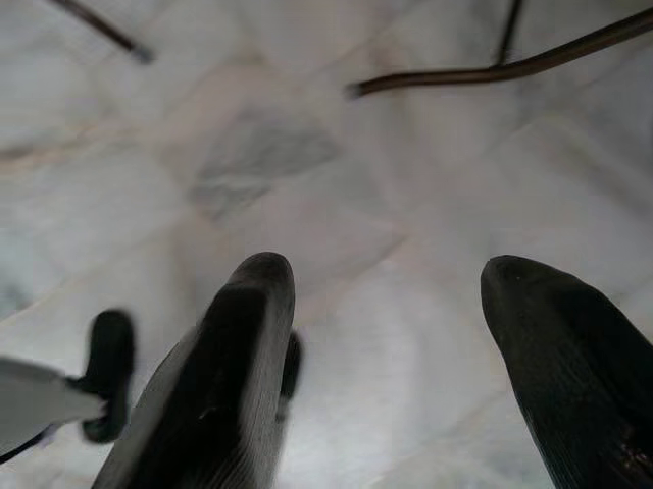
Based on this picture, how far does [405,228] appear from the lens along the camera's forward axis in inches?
26.75

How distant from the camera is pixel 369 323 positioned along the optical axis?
64.8cm

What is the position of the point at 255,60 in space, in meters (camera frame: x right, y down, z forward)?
(-0.143, -0.353, 0.798)

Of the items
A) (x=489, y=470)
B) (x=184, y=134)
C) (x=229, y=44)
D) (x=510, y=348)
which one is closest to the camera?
(x=510, y=348)

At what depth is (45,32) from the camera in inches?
31.39

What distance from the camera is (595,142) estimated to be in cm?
83.0

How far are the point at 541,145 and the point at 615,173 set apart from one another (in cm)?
16.8

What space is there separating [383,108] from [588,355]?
774mm

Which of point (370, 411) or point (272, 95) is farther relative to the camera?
point (272, 95)

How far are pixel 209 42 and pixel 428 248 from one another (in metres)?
0.58

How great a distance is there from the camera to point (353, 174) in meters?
0.71

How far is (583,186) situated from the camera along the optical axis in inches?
32.11

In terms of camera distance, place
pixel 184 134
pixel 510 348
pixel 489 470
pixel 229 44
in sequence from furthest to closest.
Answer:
pixel 229 44
pixel 184 134
pixel 489 470
pixel 510 348

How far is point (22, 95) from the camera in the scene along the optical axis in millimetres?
777

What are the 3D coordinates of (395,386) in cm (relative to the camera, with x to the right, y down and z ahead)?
(10.3, 22.6, 63.4)

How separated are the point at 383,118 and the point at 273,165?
232 mm

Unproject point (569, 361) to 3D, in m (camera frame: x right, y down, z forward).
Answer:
(0.038, 0.019, 0.064)

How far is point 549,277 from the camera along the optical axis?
0.08 meters

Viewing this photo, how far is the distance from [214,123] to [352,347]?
46.4 cm

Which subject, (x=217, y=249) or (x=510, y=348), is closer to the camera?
(x=510, y=348)

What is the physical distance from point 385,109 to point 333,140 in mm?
128

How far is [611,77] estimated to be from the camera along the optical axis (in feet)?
2.76

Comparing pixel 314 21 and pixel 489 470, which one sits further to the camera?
pixel 314 21
